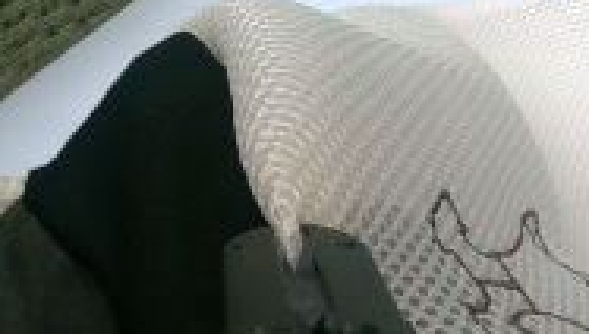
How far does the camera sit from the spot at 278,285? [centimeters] 9.1 cm
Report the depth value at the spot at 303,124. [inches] 5.6 in
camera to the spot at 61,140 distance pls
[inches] 13.5 in
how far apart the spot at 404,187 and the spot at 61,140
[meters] 0.229 m
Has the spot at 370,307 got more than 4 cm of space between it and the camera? yes
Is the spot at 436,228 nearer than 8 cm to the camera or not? no
